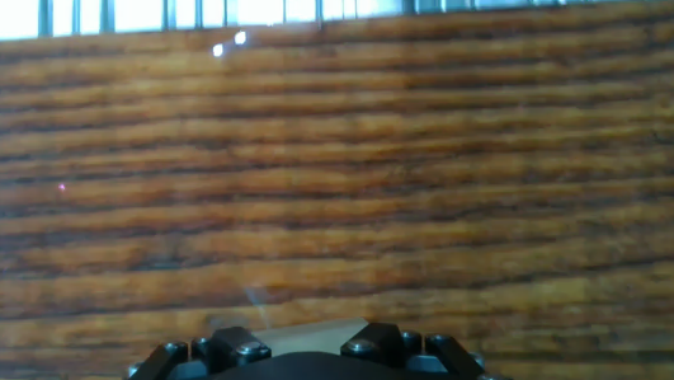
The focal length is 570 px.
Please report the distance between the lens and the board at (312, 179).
around 0.380 metres

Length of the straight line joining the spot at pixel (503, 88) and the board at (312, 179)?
around 0.142 metres

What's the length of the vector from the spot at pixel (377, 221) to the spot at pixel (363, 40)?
around 0.122 metres

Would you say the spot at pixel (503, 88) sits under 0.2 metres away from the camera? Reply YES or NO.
NO

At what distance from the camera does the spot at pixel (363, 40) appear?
around 0.381 metres

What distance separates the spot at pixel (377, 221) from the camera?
around 0.384 metres

